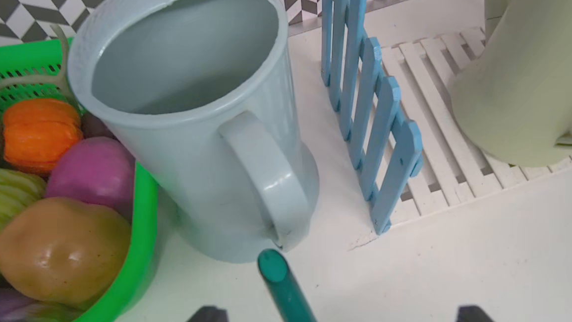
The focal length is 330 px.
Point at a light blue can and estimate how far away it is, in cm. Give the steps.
Pixel: (189, 115)
Opposite edges: (68, 61), (287, 18)
Size in pixels = √((287 - 68)² + (61 - 18)²) = 223 px
Actual size ≈ 11.5 cm
Distance from the camera = focal length · actual size / size in pixels = 330 · 11.5 / 223 = 17.0 cm
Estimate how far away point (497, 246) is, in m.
0.330
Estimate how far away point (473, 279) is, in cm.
31.6
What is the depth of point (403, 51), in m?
0.457
